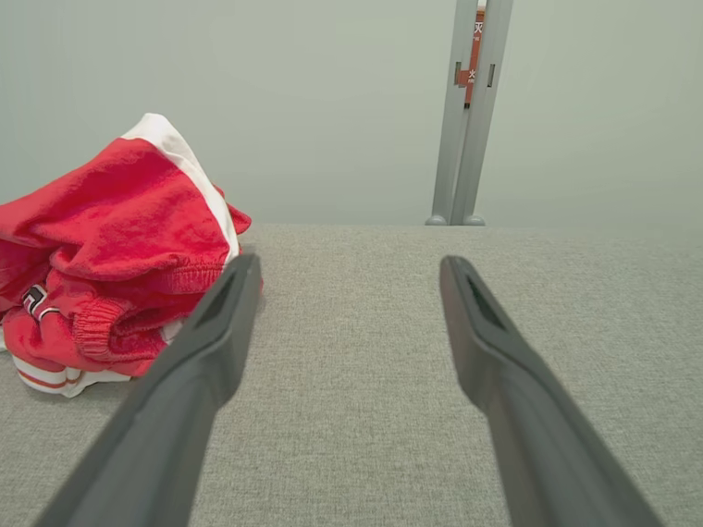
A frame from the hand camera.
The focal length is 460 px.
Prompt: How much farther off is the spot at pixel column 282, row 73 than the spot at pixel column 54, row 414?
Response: 40.5cm

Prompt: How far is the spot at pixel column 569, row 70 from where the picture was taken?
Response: 69.0cm

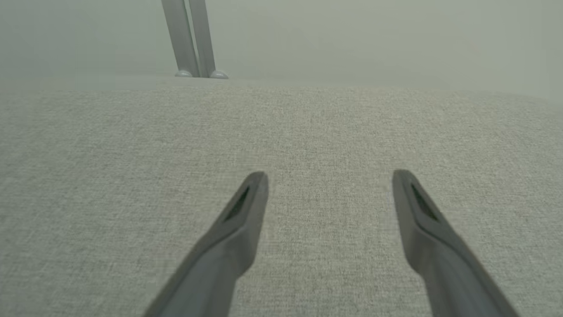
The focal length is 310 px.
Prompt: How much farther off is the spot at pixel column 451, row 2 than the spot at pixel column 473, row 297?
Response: 46.9cm

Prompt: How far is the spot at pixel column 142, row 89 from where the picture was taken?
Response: 33.3cm

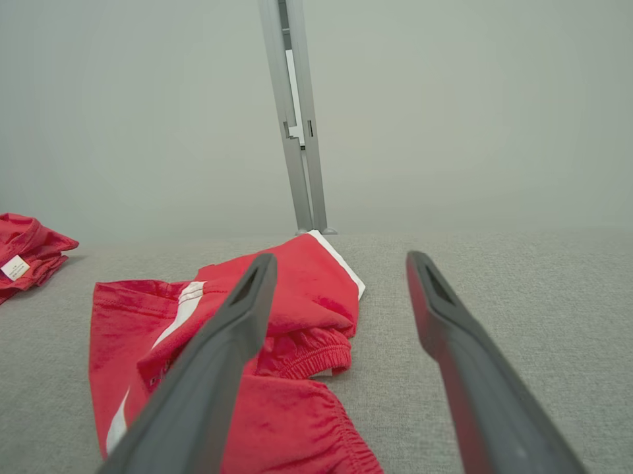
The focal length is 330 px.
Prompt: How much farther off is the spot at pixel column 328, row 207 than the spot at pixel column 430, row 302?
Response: 69.8cm

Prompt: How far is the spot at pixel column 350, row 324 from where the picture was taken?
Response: 27.9cm

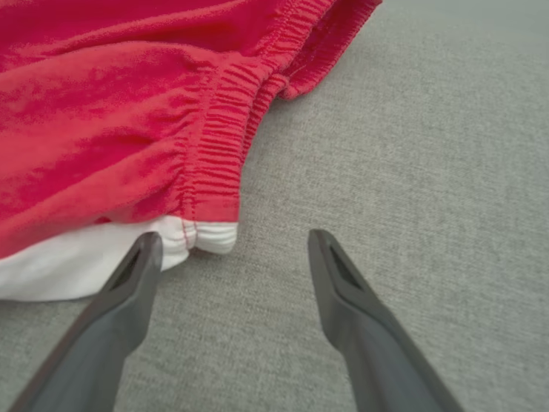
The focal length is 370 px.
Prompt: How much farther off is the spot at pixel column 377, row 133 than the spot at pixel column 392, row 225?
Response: 3.3cm

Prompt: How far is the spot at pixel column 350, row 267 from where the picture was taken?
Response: 9.3cm

